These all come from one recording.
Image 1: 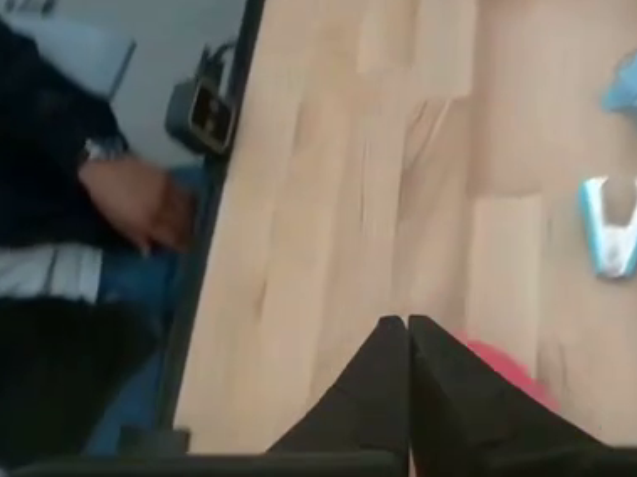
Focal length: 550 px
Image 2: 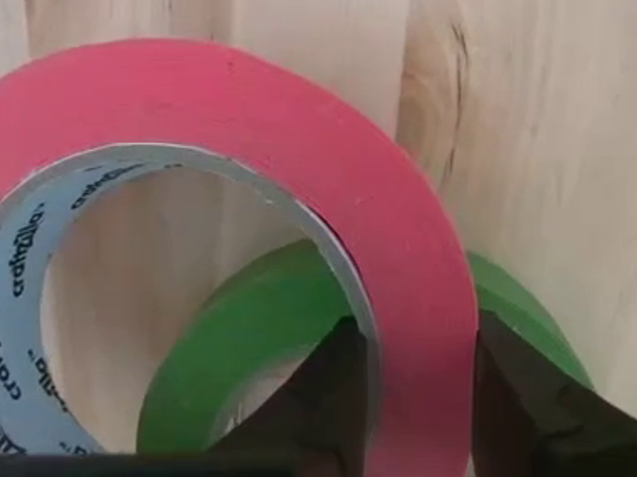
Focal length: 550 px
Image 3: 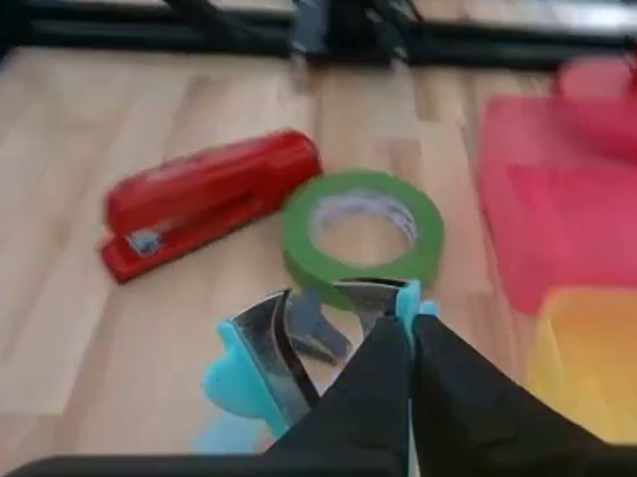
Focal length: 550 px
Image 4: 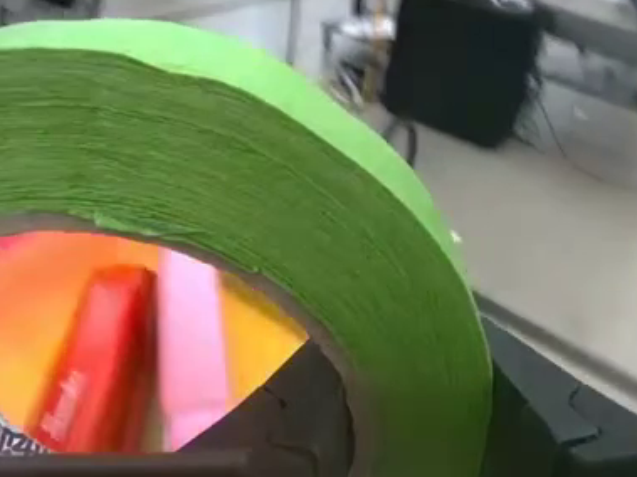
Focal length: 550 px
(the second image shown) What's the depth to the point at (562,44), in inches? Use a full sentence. The distance between the lens and the point at (562,44) is 4.8 inches.
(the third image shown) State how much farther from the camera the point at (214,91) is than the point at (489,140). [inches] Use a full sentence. The front-to-back separation from the point at (489,140) back to the point at (214,91) is 4.8 inches.
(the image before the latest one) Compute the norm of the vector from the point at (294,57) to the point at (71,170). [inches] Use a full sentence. Taking depth into account, the point at (294,57) and the point at (71,170) are 10.1 inches apart.
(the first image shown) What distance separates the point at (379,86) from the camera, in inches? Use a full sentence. The distance from the camera to the point at (379,86) is 16.2 inches.
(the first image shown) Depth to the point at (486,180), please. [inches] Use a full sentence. The point at (486,180) appears at a camera distance of 13.6 inches.
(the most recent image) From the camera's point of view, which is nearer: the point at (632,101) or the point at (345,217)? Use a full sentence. Comparing the point at (632,101) with the point at (345,217), the nearer to the camera is the point at (345,217).
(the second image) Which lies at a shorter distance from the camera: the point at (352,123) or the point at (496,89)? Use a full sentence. Of the point at (496,89) and the point at (352,123), the one nearer the lens is the point at (352,123).
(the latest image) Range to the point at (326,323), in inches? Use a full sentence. The point at (326,323) is at a depth of 3.0 inches.
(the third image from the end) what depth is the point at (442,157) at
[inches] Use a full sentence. Relative to the camera, the point at (442,157) sits at a depth of 5.2 inches.
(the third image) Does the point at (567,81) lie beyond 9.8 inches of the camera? yes
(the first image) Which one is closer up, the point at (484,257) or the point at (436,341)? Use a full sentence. The nearer to the camera, of the point at (484,257) and the point at (436,341), is the point at (436,341).
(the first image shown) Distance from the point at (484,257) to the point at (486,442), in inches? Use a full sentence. The point at (484,257) lies at a distance from the point at (486,442) of about 11.1 inches.
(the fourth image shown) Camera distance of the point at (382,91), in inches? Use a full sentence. The point at (382,91) has a depth from the camera of 98.2 inches.
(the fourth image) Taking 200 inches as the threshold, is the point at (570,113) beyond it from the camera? no
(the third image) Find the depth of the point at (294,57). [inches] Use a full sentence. In camera coordinates, the point at (294,57) has a depth of 23.2 inches.
